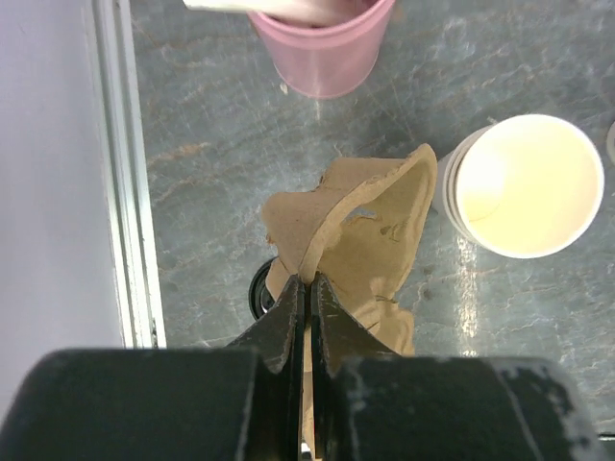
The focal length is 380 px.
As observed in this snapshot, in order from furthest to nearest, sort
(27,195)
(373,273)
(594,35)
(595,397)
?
(595,397) → (594,35) → (27,195) → (373,273)

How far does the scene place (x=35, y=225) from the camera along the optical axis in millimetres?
328

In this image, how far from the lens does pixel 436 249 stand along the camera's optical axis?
38.2cm

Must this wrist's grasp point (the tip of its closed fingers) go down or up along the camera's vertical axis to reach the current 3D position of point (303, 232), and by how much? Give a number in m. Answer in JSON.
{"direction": "up", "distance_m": 0.018}

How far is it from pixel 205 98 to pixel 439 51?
235mm

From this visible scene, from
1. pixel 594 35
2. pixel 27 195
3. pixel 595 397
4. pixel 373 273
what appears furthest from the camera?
pixel 595 397

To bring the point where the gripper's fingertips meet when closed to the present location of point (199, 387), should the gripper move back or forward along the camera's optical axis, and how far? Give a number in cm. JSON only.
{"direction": "back", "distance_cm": 11.8}

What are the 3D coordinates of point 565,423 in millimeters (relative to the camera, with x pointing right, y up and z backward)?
(20, -15, -30)

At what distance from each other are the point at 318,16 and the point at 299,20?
12mm

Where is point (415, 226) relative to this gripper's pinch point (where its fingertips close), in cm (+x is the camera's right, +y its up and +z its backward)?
(5.6, 2.2, -5.1)

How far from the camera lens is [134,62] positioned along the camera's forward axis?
379 millimetres

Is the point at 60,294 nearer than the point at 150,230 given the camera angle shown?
Yes

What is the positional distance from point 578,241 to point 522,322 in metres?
0.10

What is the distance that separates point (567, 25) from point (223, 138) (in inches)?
13.63

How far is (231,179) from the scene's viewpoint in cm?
38.6

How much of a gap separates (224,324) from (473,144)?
302mm

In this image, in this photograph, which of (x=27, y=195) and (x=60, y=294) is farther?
(x=60, y=294)

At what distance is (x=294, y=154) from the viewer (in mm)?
379

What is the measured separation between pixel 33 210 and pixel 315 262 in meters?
0.31

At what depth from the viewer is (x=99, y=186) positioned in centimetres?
40.1

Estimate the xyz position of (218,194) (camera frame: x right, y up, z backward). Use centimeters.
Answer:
(-9.7, 3.9, -38.9)

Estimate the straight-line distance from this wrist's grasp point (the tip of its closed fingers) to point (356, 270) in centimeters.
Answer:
7.2

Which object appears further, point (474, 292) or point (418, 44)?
point (474, 292)

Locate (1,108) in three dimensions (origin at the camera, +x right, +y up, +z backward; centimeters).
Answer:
(-25.2, 10.0, -30.2)

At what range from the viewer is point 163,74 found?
378mm

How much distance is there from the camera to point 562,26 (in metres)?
0.35

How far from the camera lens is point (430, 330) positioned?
1.286ft
